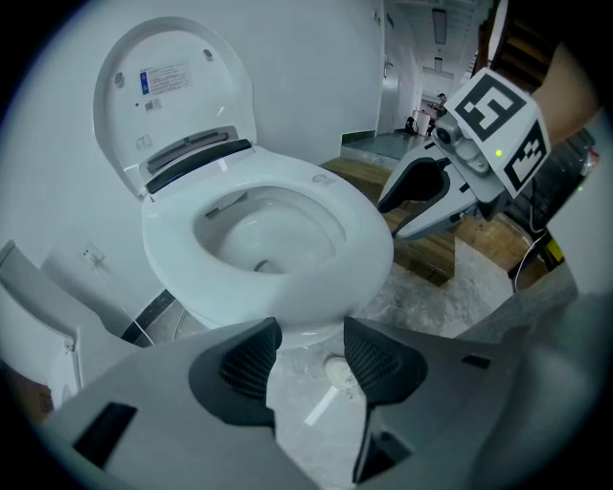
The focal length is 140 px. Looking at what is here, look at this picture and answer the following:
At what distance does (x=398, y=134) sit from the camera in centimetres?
192.1

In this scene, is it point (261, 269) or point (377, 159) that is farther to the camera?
point (377, 159)

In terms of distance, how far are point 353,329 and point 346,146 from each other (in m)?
1.35

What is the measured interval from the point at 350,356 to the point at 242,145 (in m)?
0.48

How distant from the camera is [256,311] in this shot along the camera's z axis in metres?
0.10

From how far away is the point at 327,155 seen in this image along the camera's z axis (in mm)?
1000

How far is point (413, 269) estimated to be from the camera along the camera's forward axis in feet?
1.96

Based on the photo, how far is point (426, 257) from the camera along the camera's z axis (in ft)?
1.79

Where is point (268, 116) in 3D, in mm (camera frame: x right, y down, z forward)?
(-185, -609, 529)

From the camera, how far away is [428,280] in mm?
570

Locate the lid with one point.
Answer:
(177, 90)

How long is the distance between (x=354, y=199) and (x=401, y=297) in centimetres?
59.8

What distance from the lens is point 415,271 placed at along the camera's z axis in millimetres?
595

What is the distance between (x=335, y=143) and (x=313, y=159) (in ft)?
0.98

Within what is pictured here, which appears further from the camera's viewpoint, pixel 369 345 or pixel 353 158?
pixel 353 158

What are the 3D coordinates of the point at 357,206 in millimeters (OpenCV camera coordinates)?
(57, -46, 159)

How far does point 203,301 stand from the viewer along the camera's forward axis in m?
0.11

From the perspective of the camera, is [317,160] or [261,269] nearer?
[261,269]
